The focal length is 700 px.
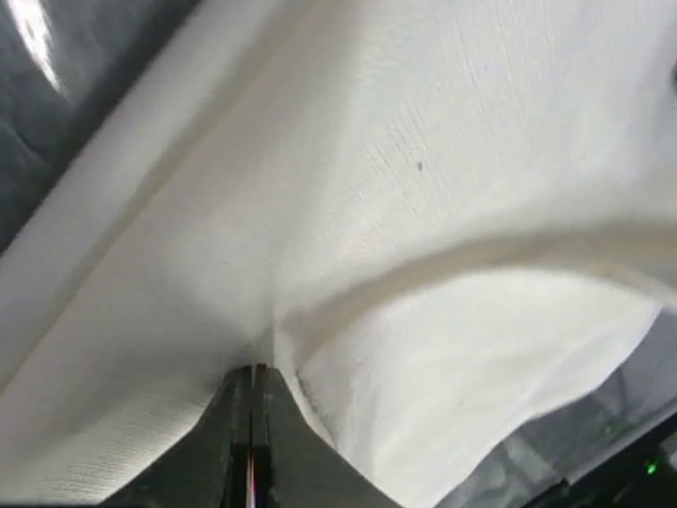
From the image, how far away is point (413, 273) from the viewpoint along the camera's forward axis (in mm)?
172

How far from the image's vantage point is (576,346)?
0.857 feet

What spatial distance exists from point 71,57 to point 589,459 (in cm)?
44.7

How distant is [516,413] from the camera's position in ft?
0.905

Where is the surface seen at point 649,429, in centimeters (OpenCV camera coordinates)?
(21.6, 12.3, 50.3)

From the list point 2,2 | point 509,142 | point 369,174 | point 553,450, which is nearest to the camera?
point 2,2

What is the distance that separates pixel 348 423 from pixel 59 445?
0.301 feet

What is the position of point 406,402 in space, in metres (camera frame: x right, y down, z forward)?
(0.021, 0.046, 0.216)

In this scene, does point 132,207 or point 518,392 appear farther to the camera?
point 518,392

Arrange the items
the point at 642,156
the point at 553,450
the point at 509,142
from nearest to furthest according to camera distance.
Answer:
the point at 509,142 < the point at 642,156 < the point at 553,450

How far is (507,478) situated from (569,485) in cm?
12.9

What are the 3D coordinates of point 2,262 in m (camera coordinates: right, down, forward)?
(-0.048, 0.001, 0.095)

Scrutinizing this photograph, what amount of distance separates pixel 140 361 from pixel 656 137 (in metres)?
0.152

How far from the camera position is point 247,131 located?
0.110 meters

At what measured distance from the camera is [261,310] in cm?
14.1

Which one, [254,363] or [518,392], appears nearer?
[254,363]

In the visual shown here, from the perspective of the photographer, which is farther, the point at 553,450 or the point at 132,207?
the point at 553,450

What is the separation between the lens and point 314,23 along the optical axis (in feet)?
0.350

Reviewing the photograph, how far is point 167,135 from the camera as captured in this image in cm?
10.1

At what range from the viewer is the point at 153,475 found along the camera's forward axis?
8.5 cm

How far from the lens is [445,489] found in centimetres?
28.9

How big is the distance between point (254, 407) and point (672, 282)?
6.86 inches

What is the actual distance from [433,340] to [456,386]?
1.49 inches
